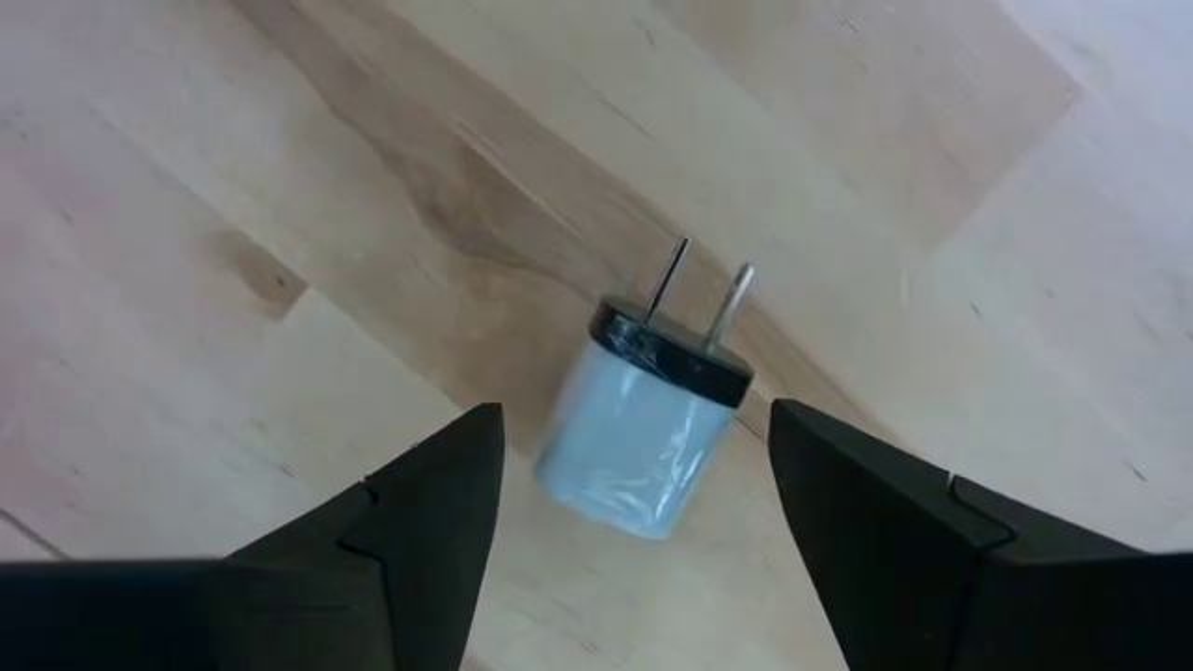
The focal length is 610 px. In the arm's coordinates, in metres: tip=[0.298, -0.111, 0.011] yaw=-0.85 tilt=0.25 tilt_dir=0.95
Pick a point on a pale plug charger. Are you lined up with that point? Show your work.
Pale plug charger: at (642, 429)
Going straight down, the gripper lands at: (652, 433)
Gap right in the picture ≈ -0.002 m
Gap up in the picture ≈ 0.003 m
Picture right, in the arm's axes = (cos(yaw), sin(yaw)) = (cos(-0.85), sin(-0.85)) = (0.660, -0.751)
Picture up, in the arm's axes = (-sin(yaw), cos(yaw)) = (0.751, 0.660)
Move = gap right × picture right + gap up × picture up = -0.002 × (0.660, -0.751) + 0.003 × (0.751, 0.660) = (0.001, 0.003) m
Target = tip + move = (0.298, -0.111) + (0.001, 0.003) = (0.299, -0.108) m
Distance to move = √(0.001² + 0.003²) = 0.003 m
Lined up (within 0.02 m)? 0.003 < 0.02, so yes
